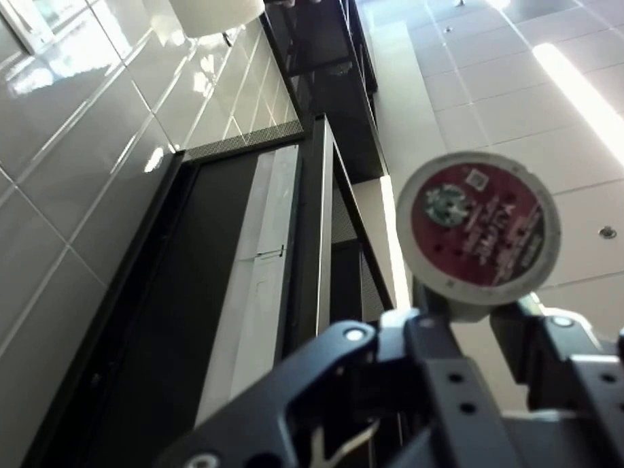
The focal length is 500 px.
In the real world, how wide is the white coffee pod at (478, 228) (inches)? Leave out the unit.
1.8
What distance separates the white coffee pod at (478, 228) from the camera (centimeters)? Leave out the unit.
13.7
